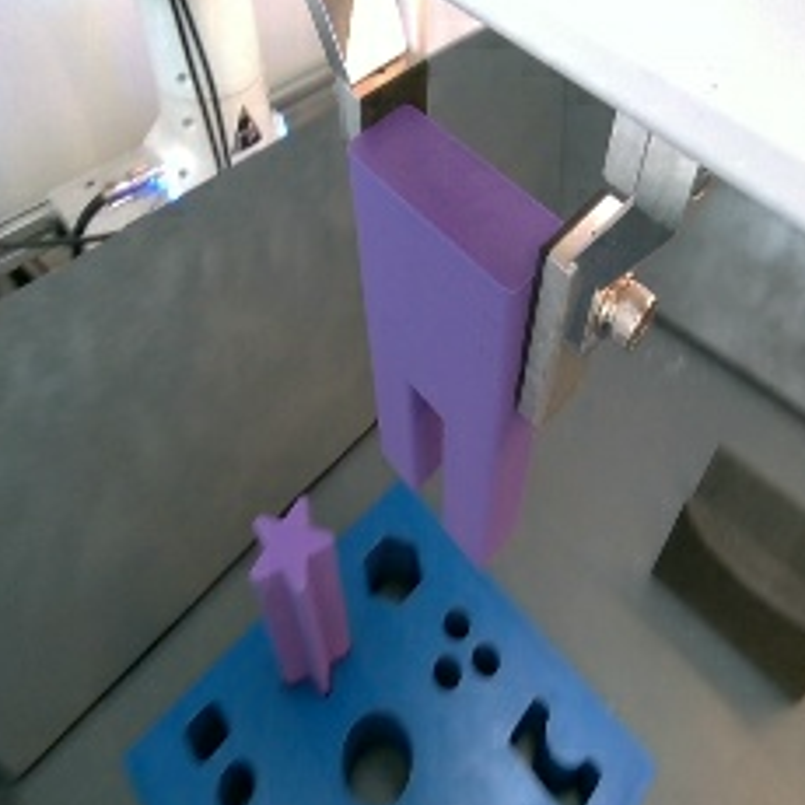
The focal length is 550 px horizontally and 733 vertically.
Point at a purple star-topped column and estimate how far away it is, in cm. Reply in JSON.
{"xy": [299, 596], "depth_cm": 27.4}
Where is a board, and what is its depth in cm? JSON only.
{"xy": [218, 754], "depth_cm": 32.7}
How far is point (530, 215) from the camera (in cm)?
12.5
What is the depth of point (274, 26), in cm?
85.7
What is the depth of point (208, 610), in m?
0.426
